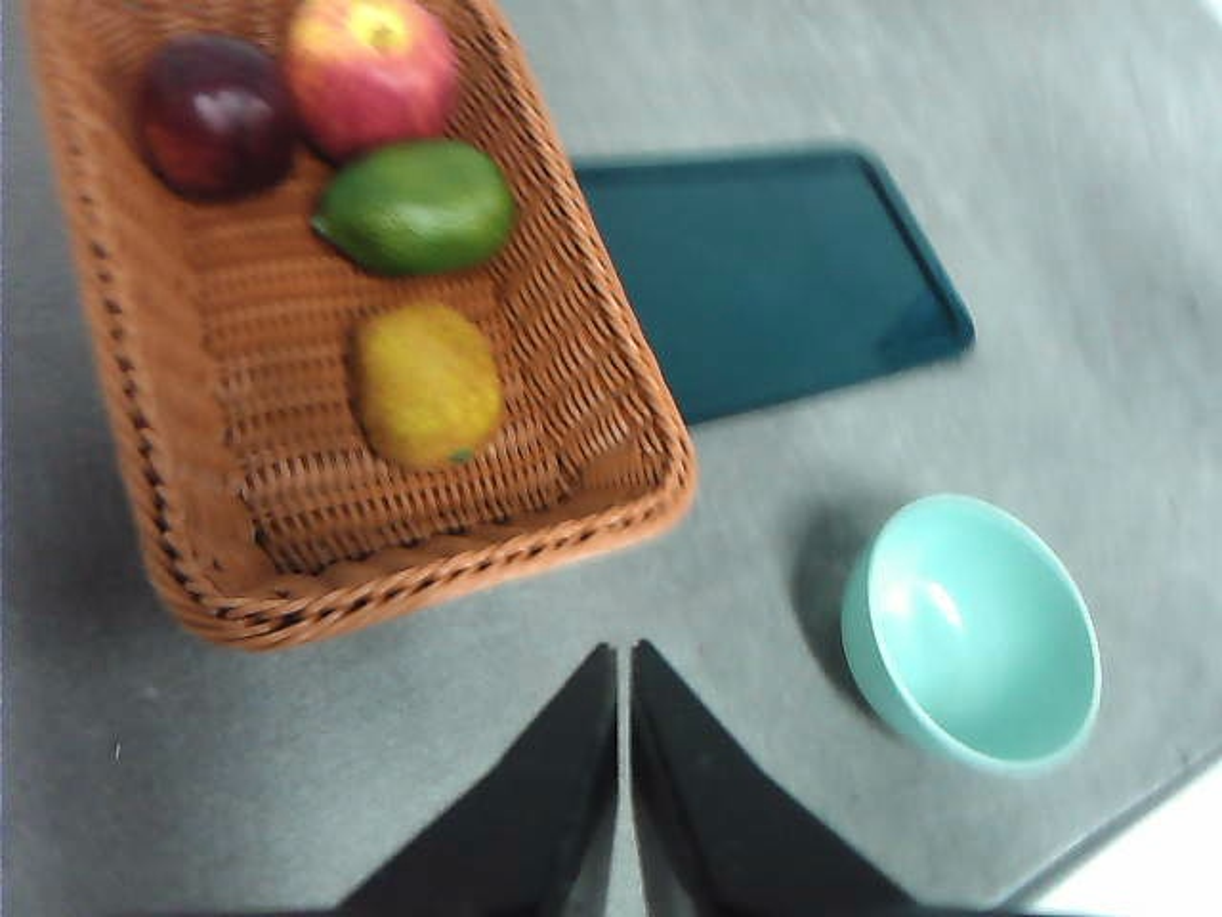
Prompt: Give the depth of the red apple relative to the camera. I need it in cm.
Response: 36.1 centimetres

Prompt: Would you mind estimating how wide the green fruit at x=415, y=207 is? I need it in cm.
Response: 5.5 centimetres

Prompt: Would the yellow fruit at x=424, y=383 make it through a 8 centimetres-wide passage?
Response: yes

Prompt: length the green fruit at x=415, y=207 please
I need it in cm.
Response: 8.3 centimetres

Prompt: How far away from the viewer does the plate sit? I need it in cm.
Response: 48.9 centimetres

